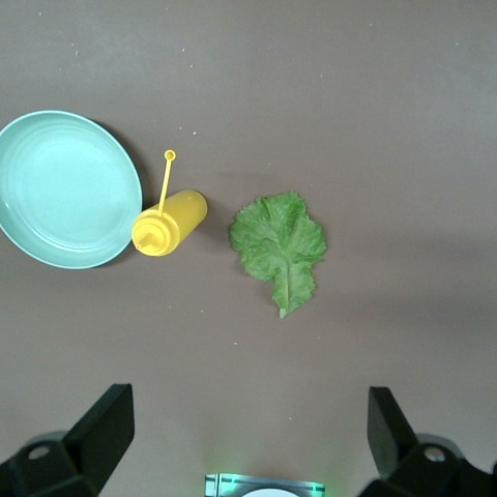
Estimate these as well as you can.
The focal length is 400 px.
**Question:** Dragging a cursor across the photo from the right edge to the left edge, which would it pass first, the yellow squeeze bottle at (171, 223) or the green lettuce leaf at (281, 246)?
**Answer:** The green lettuce leaf

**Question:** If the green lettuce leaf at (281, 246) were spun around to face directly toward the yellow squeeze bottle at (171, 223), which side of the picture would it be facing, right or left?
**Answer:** Left

